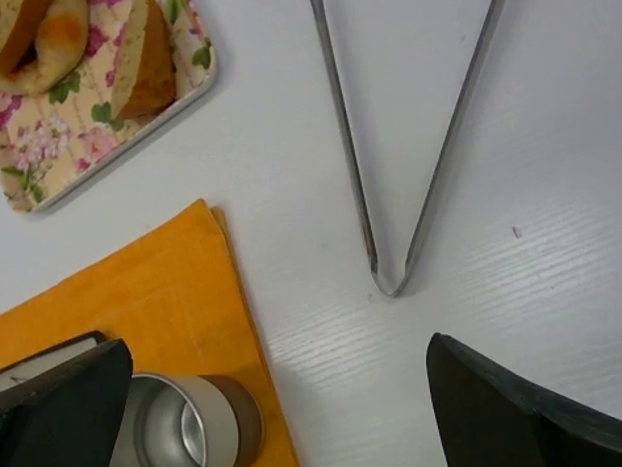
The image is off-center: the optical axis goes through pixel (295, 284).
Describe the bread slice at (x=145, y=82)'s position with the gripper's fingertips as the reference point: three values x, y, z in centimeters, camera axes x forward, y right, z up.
(20.0, -9.6, 15.5)
